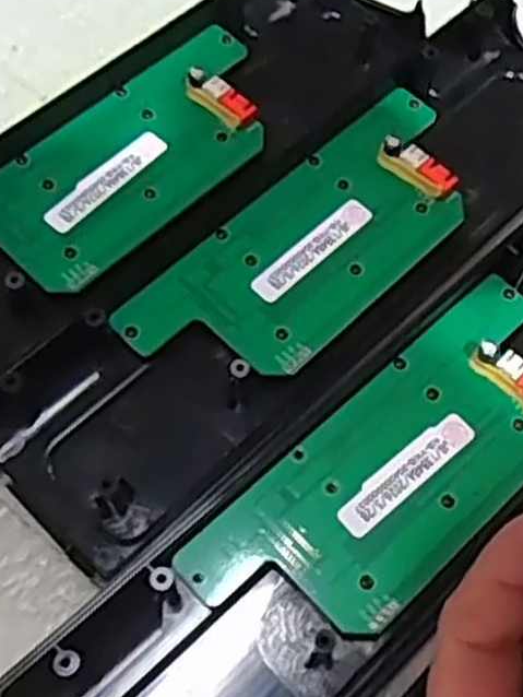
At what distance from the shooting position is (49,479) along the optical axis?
25.1cm

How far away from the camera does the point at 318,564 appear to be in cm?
23.6

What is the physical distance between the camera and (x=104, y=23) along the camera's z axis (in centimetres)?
34.0

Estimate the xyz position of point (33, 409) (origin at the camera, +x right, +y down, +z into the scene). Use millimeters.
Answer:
(-70, 19, 265)

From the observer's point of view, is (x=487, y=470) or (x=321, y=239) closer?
(x=487, y=470)

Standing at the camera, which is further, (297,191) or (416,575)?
(297,191)

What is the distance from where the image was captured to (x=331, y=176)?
29.4 cm

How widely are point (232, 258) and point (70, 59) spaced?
11.3cm

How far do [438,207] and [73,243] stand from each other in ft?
0.40

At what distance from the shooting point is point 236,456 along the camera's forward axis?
254 mm

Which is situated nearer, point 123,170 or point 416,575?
point 416,575

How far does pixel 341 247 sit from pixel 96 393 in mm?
92

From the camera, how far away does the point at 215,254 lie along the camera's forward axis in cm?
28.2

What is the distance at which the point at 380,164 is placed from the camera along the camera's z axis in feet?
0.97

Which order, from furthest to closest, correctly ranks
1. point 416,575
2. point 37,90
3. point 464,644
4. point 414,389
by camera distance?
point 37,90 > point 414,389 > point 416,575 > point 464,644

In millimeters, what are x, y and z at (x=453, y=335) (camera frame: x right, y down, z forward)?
(61, -4, 268)

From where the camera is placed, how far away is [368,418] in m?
0.26

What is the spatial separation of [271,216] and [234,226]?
0.043 feet

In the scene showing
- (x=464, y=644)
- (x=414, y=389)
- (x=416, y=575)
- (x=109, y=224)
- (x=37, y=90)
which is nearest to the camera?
(x=464, y=644)

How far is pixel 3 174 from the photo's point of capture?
0.964ft

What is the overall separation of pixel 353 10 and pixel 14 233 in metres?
0.16

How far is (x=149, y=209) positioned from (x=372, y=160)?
0.08 meters

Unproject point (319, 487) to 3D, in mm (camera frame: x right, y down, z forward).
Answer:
(17, 41, 246)
